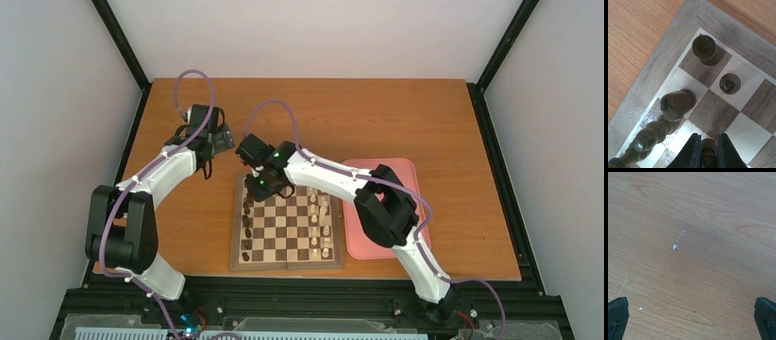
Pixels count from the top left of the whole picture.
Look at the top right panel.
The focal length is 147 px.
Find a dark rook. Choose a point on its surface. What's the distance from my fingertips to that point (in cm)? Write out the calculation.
Where the fingertips would meet: pixel (710, 141), depth ≈ 9.5 cm
Dark rook: pixel (704, 49), depth ≈ 8.2 cm
Ahead = object depth - fingertip depth = 8.2 - 9.5 = -1.3 cm
Right of the fingertips ≈ -0.4 cm
Down from the fingertips ≈ -5.6 cm
Total distance = √(ahead² + right² + down²) = √((-1.3)² + (-0.4)² + (-5.6)²) = 5.8 cm
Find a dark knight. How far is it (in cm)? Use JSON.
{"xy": [676, 104], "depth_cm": 8.4}
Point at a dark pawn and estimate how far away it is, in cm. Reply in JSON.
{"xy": [729, 83], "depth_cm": 8.5}
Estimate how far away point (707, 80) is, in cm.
11.3
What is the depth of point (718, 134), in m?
0.115
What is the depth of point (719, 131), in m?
0.115
